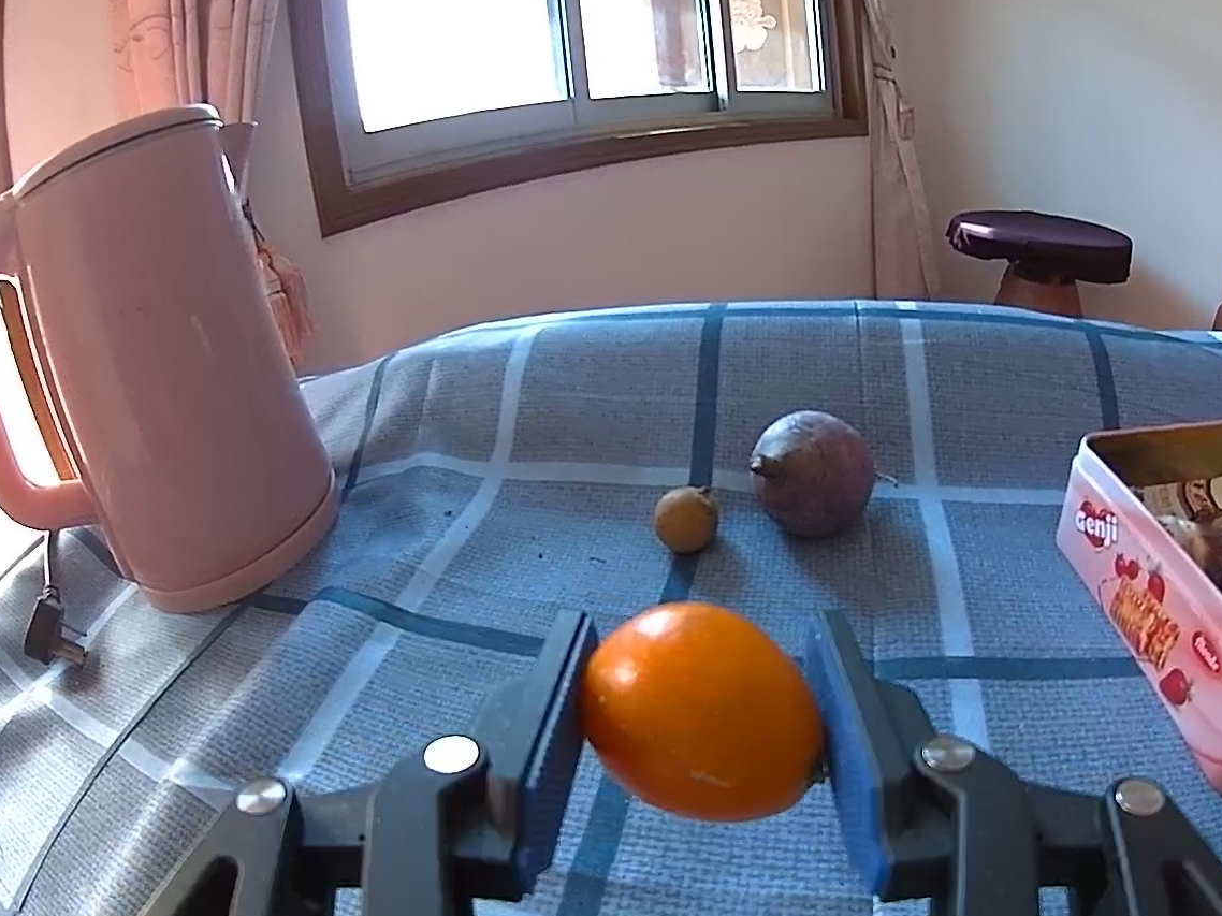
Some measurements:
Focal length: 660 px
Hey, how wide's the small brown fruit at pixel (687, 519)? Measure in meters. Maybe 0.027 m.
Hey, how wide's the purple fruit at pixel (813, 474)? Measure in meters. Maybe 0.052 m.
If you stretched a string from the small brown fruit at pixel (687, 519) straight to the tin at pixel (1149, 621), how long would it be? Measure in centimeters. It comes to 18.1 cm.
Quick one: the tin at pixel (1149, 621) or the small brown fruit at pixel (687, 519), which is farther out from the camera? I'd go with the small brown fruit.
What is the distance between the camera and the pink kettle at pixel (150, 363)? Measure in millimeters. 210 mm, roughly.
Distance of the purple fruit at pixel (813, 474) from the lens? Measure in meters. 0.248 m, roughly.
